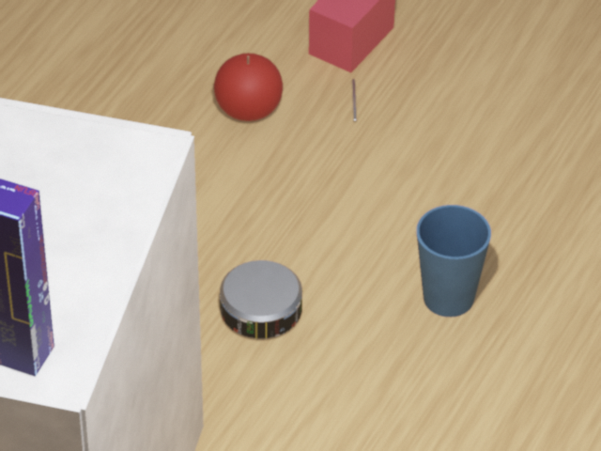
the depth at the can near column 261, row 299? Approximately 2.50 m
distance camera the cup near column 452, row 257 Approximately 2.46 m
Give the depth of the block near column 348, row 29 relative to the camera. Approximately 2.75 m
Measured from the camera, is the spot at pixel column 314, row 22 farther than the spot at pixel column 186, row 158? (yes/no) Yes
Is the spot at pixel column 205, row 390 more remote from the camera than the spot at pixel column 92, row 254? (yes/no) Yes
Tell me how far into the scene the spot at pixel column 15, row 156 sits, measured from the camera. Approximately 2.13 m
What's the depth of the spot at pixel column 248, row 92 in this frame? Approximately 2.68 m
